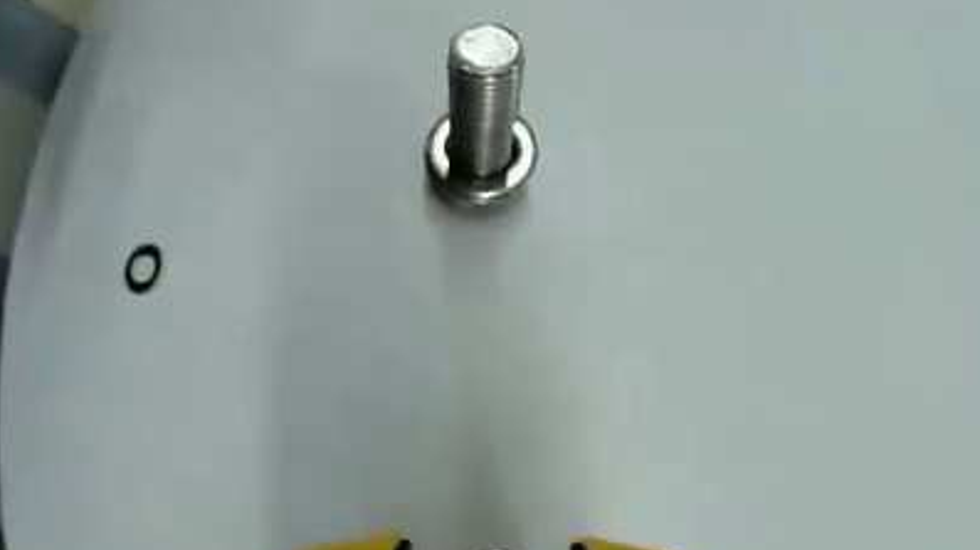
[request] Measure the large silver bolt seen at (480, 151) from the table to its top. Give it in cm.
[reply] It stands 6.7 centimeters high.
